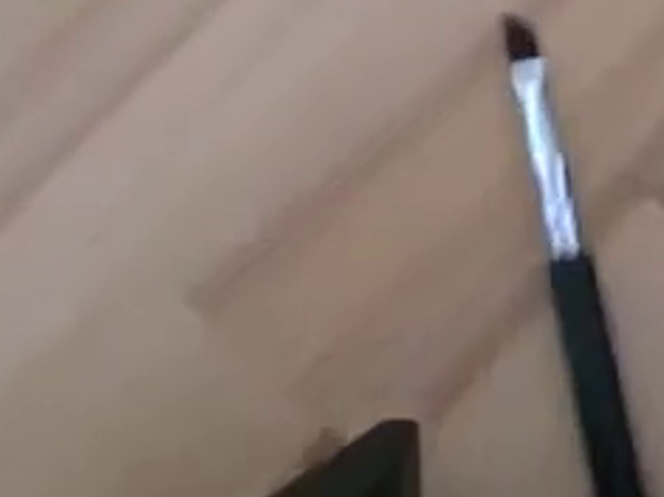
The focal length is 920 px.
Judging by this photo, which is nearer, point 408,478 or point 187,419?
point 408,478

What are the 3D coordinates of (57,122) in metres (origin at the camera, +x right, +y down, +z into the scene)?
(-0.041, -0.019, 0.157)

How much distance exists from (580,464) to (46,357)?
0.077 meters

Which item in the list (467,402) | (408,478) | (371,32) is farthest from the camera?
(371,32)

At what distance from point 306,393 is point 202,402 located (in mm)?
15

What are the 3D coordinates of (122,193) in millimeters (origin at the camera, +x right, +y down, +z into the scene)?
(-30, -8, 148)

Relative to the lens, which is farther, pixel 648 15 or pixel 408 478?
pixel 648 15

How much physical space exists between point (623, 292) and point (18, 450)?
0.086m

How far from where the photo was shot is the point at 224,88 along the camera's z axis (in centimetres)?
15.0

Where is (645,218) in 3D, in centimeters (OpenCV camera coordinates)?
(4.3, -0.4, 12.2)

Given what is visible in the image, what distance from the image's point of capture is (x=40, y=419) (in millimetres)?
138

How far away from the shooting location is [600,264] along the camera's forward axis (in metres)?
0.122

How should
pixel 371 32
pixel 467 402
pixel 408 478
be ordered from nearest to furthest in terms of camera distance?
pixel 408 478, pixel 467 402, pixel 371 32

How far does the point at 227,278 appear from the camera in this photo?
13.8 cm

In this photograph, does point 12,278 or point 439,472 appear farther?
point 12,278

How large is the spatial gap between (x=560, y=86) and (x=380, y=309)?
4.3 cm

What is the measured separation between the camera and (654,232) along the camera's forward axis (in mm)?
121

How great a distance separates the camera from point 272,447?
12.6cm

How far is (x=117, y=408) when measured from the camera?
0.443ft

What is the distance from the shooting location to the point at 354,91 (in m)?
0.143

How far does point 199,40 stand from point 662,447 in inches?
3.77

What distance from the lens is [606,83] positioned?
0.132 m
